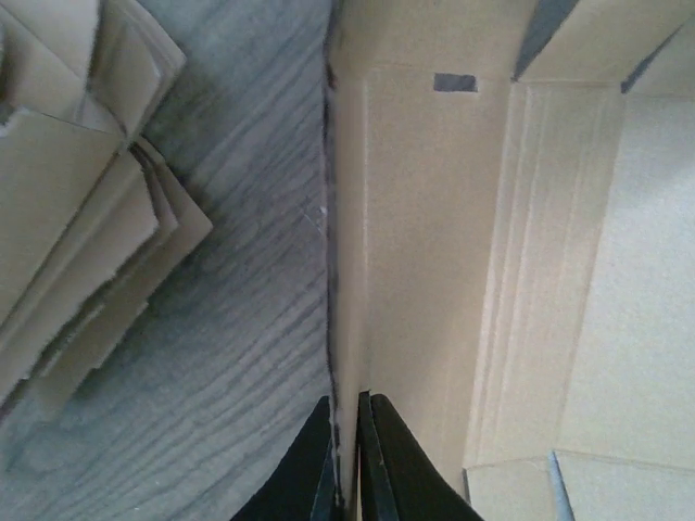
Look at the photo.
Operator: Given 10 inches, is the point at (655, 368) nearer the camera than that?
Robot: yes
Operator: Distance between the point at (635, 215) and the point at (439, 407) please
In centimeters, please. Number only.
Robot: 12
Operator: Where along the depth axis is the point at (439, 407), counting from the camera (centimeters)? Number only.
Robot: 20
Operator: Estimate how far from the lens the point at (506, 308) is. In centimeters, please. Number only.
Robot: 20
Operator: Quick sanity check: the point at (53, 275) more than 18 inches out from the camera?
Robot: no
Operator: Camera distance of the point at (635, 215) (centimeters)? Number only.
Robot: 18
